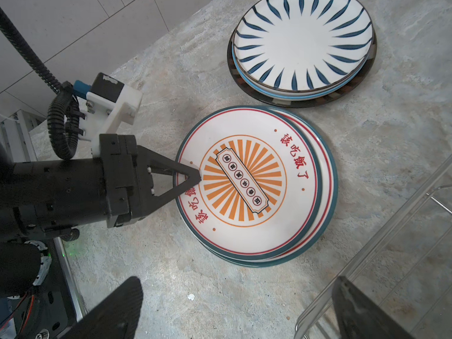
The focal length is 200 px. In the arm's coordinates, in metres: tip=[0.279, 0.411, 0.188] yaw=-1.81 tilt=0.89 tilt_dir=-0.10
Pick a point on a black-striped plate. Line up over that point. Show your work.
Black-striped plate: pixel (302, 37)
Going straight down, the gripper lands at: (252, 275)
Offset right in the image ≈ 0.098 m
Offset up in the image ≈ 0.318 m
Image right, in the arm's axes = (cos(yaw), sin(yaw)) = (cos(-1.81), sin(-1.81)) = (-0.237, -0.972)
Image up, in the arm's axes = (-sin(yaw), cos(yaw)) = (0.972, -0.237)
Move = offset right * image right + offset up * image up = 0.098 * (-0.237, -0.972) + 0.318 * (0.972, -0.237) = (0.286, -0.171) m
Goal = tip + move = (0.279, 0.411) + (0.286, -0.171) = (0.565, 0.240) m
Distance to move = sqrt(0.286^2 + (-0.171)^2) = 0.333 m
Lined up already (within 0.02 m)? 0.333 >= 0.02, so no
